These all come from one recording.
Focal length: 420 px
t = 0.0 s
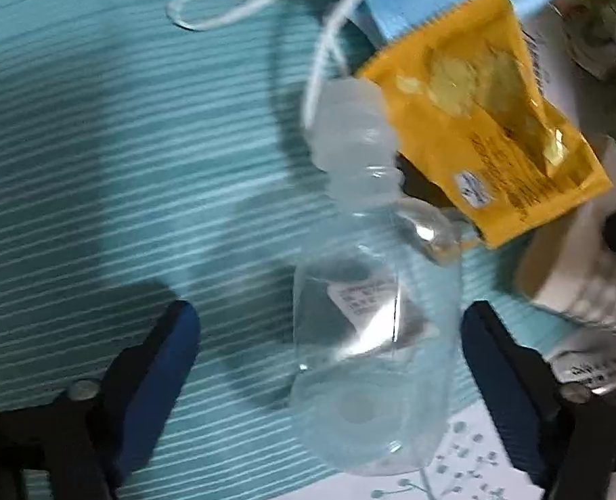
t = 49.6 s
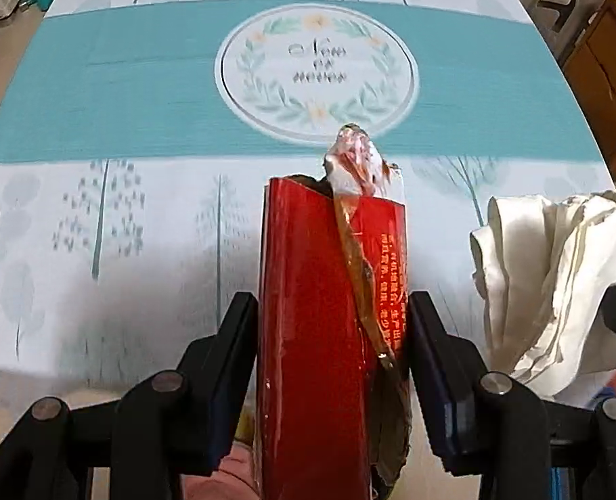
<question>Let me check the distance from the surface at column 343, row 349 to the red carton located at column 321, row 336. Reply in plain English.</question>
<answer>The direct distance between the surface at column 343, row 349 and the red carton located at column 321, row 336 works out to 6 mm.</answer>
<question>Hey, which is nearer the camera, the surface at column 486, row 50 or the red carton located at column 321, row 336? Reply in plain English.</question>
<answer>The nearer to the camera, of the surface at column 486, row 50 and the red carton located at column 321, row 336, is the red carton located at column 321, row 336.</answer>
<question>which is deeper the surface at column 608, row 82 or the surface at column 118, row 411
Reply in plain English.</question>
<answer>Between the surface at column 608, row 82 and the surface at column 118, row 411, the one lying at greater depth is the surface at column 608, row 82.</answer>
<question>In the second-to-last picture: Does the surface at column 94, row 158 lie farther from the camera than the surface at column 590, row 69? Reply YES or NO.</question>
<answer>NO.</answer>
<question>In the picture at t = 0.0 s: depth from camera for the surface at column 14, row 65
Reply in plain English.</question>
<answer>Looking through the camera, the surface at column 14, row 65 is about 112 mm away.</answer>
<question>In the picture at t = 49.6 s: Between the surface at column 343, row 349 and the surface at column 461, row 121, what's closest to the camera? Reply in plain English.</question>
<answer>Of the two, the surface at column 343, row 349 and the surface at column 461, row 121, the one nearest the camera is the surface at column 343, row 349.</answer>
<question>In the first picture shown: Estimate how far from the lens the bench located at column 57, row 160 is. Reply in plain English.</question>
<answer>As far as I can tell, the bench located at column 57, row 160 is 120 mm from the camera.</answer>
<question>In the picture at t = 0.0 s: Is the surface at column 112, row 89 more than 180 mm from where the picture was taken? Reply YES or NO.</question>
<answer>NO.</answer>
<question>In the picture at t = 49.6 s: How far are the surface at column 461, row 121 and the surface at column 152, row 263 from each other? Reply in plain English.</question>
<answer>Measured in 3D, the distance from the surface at column 461, row 121 to the surface at column 152, row 263 is 303 mm.</answer>
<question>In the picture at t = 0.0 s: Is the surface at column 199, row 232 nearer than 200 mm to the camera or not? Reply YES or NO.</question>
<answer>YES.</answer>
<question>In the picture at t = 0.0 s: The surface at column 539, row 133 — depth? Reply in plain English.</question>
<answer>From the lens, the surface at column 539, row 133 is about 124 mm away.</answer>
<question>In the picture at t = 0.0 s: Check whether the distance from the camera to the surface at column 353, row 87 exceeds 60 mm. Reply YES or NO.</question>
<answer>YES.</answer>
